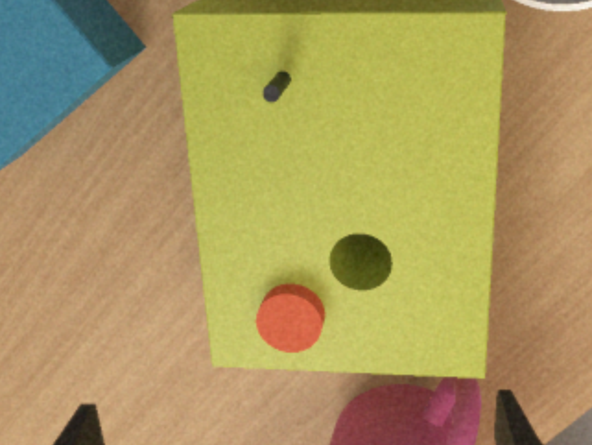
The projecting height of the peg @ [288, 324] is 0.3 in.
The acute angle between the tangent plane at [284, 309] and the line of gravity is 90 degrees.
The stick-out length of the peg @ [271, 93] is 0.7 in.
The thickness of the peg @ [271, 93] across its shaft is 0.2 in.
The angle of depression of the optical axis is 65 degrees.
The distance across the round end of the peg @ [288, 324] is 0.9 in.
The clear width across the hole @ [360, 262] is 0.9 in.
